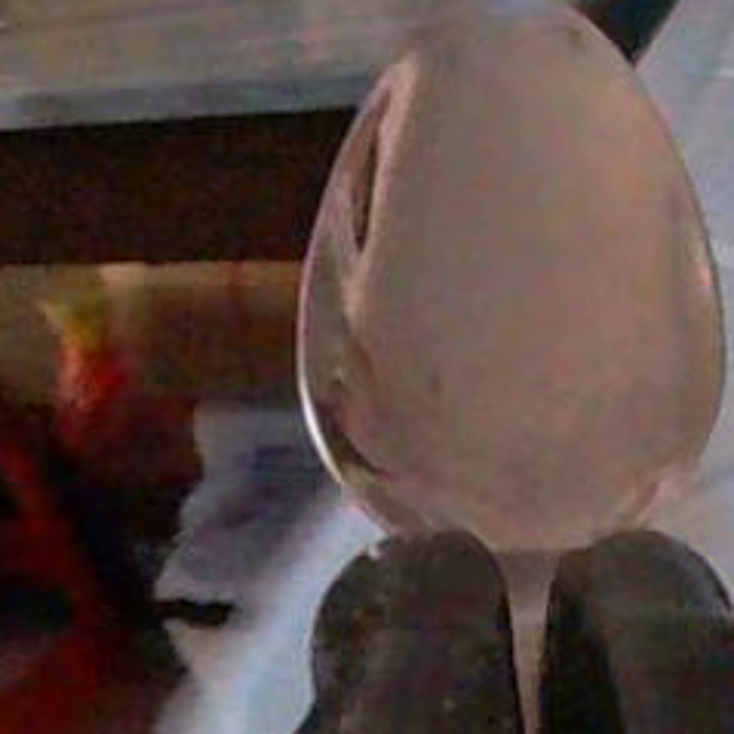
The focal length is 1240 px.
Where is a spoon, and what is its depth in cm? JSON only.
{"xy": [514, 287], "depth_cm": 12.8}
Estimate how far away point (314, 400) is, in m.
0.13
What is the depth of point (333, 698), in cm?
7.5
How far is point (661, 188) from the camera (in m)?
0.13
